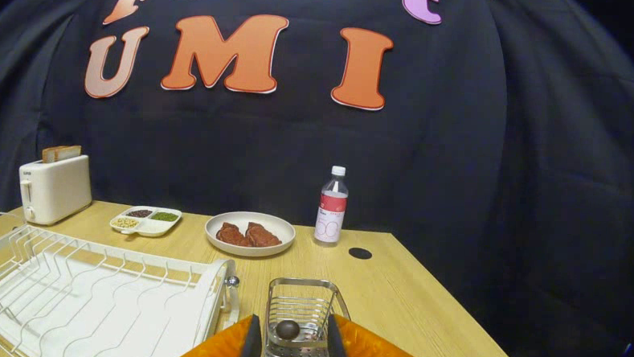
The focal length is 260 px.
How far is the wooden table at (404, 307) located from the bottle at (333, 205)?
278 mm
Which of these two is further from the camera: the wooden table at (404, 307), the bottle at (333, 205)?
the bottle
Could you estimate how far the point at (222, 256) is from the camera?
428 mm
